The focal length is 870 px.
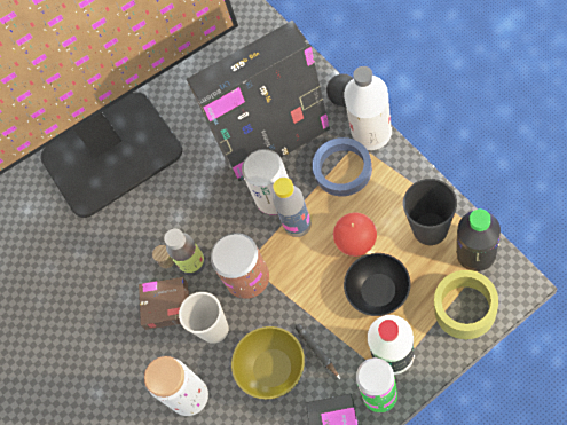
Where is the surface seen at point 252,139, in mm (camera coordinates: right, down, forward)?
(-50, -119, 1432)

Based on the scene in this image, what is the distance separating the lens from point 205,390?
1362mm

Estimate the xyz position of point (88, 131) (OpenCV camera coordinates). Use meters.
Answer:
(-0.328, -0.137, 1.509)

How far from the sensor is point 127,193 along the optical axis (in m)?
1.55

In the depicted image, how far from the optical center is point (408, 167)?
1.48 m

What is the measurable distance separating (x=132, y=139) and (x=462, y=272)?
636 millimetres

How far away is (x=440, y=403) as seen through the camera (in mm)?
2183

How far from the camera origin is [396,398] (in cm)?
131.7

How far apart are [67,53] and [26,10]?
4.49 inches

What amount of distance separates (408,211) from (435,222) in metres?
0.08

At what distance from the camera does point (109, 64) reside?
139.5cm

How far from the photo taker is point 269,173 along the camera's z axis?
1382 millimetres

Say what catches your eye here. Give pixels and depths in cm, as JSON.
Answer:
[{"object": "bottle", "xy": [392, 343], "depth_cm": 124.2}, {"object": "bowl", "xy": [268, 362], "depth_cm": 138.1}]

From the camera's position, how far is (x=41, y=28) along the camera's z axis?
1.26 m
